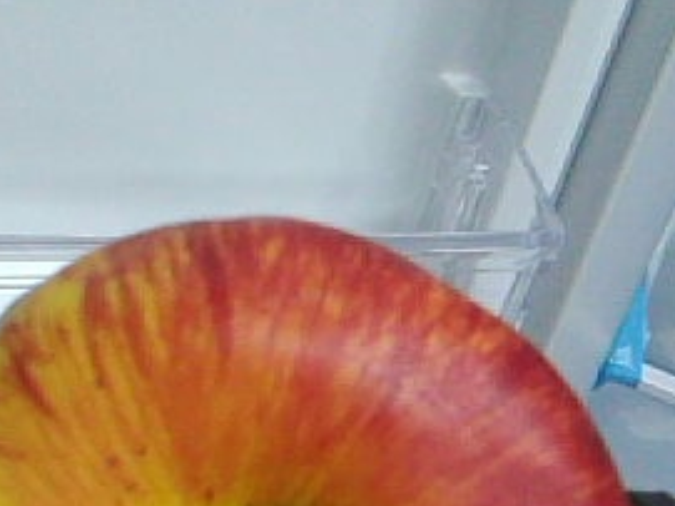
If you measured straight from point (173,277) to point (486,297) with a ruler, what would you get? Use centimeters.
Somewhere around 35.0 centimeters.
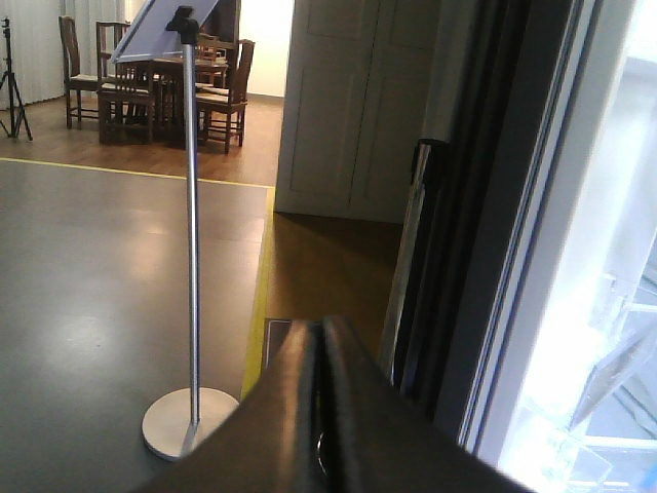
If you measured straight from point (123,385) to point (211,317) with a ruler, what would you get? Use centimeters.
Somewhere around 47.7 centimeters.
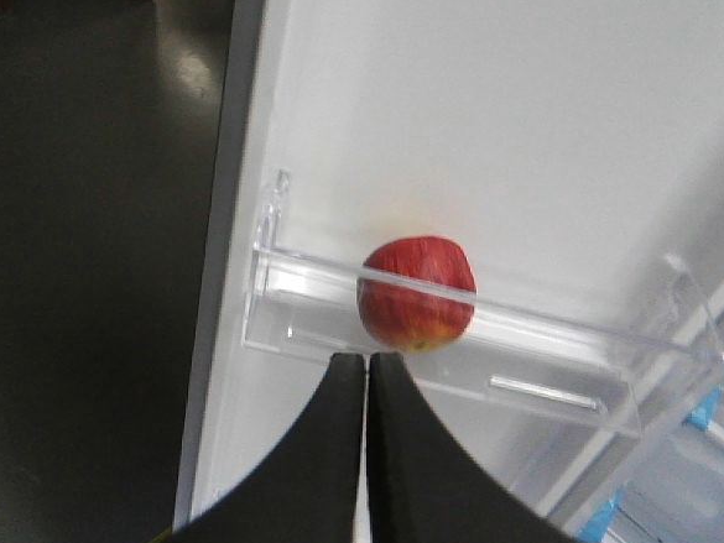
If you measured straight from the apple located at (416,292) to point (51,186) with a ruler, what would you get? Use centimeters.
Somewhere around 204.5 centimeters.
